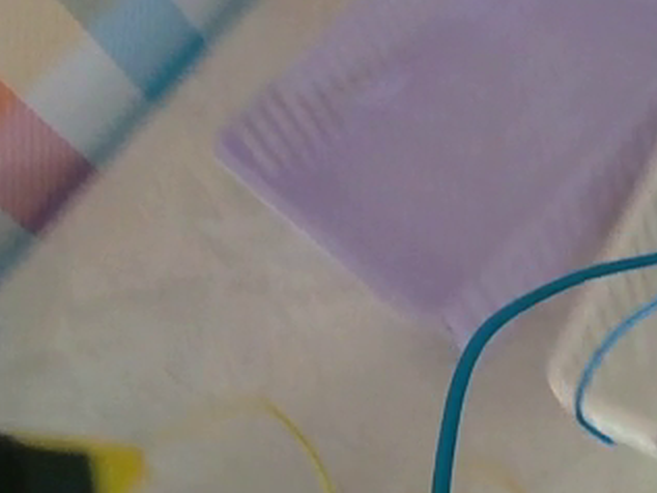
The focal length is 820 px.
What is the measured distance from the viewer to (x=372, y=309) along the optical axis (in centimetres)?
57.3

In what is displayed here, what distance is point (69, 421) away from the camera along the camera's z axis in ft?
2.100

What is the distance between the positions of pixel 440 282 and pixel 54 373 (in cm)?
32.3

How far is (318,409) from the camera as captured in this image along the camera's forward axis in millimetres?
551

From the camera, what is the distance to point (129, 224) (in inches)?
28.67

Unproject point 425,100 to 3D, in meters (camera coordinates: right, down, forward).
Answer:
(0.080, -0.118, 0.653)

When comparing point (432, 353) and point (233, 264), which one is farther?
point (233, 264)

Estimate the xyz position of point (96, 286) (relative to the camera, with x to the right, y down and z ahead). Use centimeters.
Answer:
(-19.1, 3.4, 70.6)

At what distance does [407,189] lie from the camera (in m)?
0.614

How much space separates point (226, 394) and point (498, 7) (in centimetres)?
38.3

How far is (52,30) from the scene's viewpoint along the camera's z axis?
763 mm

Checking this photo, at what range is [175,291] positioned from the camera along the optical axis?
2.179 ft

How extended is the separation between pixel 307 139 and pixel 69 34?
0.892 feet

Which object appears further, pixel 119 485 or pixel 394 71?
pixel 394 71

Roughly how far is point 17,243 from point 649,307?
598 mm

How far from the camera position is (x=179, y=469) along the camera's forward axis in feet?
1.883

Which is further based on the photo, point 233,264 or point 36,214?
point 36,214
